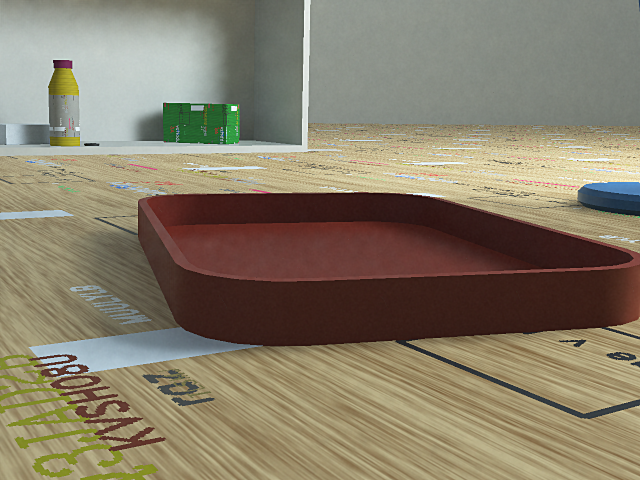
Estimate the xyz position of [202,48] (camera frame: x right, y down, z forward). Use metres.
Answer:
(-0.232, -0.378, 1.638)

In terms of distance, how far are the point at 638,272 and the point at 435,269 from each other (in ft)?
0.384

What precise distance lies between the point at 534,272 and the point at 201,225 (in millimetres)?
305

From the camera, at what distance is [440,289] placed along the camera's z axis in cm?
31.9

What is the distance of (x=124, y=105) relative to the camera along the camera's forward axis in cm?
157.1

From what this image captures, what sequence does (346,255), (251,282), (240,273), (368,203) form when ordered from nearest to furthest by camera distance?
1. (251,282)
2. (240,273)
3. (346,255)
4. (368,203)

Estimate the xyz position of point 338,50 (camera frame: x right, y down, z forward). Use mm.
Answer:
(92, -942, 4125)

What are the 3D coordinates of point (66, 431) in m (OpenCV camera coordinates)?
(-0.068, 0.052, 0.223)

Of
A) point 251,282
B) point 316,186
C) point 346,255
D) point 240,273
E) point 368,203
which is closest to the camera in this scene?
point 251,282

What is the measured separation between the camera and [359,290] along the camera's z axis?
1.016ft

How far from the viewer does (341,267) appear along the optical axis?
17.41 inches

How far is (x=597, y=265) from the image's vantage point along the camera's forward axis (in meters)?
0.405

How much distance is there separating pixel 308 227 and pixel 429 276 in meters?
0.273

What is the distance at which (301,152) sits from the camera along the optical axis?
155.6 cm

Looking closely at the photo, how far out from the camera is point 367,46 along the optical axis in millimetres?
4213

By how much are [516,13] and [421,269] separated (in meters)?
4.597

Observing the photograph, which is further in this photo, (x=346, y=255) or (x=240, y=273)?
(x=346, y=255)

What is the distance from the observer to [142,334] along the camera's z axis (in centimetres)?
31.8

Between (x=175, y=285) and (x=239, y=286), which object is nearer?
(x=239, y=286)

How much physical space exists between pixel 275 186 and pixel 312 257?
439 millimetres

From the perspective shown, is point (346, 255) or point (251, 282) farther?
point (346, 255)

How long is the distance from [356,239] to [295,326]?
23.5 centimetres

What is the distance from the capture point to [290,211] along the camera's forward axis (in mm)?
603
